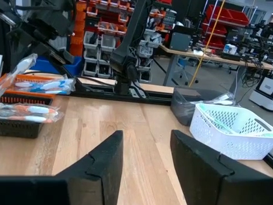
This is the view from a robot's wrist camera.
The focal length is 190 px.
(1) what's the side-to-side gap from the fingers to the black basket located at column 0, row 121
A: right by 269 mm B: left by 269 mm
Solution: B
